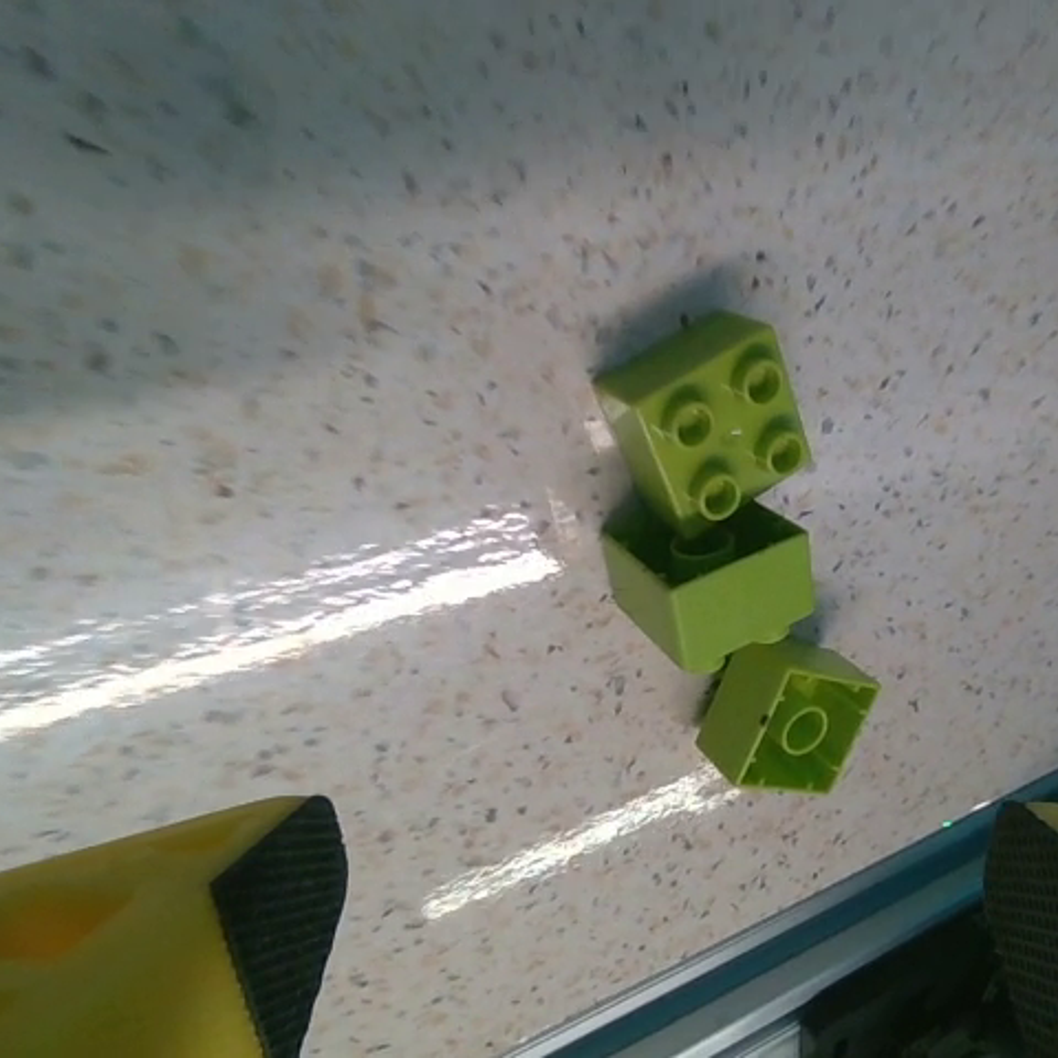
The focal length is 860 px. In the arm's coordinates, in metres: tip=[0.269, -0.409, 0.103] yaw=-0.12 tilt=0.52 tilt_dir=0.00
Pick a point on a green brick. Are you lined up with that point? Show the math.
Green brick: pixel (704, 596)
Going straight down, the gripper lands at: (434, 543)
Gap right in the picture ≈ 0.041 m
Gap up in the picture ≈ -0.007 m
Picture right, in the arm's axes = (cos(yaw), sin(yaw)) = (cos(-0.12), sin(-0.12)) = (0.993, -0.120)
Picture up, in the arm's axes = (-sin(yaw), cos(yaw)) = (0.120, 0.993)
Move = gap right × picture right + gap up × picture up = 0.041 × (0.993, -0.120) + (-0.007) × (0.120, 0.993) = (0.040, -0.012) m
New position = tip + move = (0.269, -0.409) + (0.040, -0.012) = (0.309, -0.421) m
Distance to move = √(0.040² + (-0.012)²) = 0.042 m
Lined up (within 0.02 m)? 0.042 ≥ 0.02, so no
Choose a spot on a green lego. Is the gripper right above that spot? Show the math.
Green lego: pixel (704, 413)
Going straight down, the gripper lands at: (434, 543)
Gap right in the picture ≈ 0.046 m
Gap up in the picture ≈ 0.025 m
Picture right, in the arm's axes = (cos(yaw), sin(yaw)) = (cos(-0.12), sin(-0.12)) = (0.993, -0.120)
Picture up, in the arm's axes = (-sin(yaw), cos(yaw)) = (0.120, 0.993)
Move = gap right × picture right + gap up × picture up = 0.046 × (0.993, -0.120) + 0.025 × (0.120, 0.993) = (0.049, 0.019) m
New position = tip + move = (0.269, -0.409) + (0.049, 0.019) = (0.318, -0.390) m
Distance to move = √(0.049² + 0.019²) = 0.053 m
Lined up (within 0.02 m)? 0.053 ≥ 0.02, so no
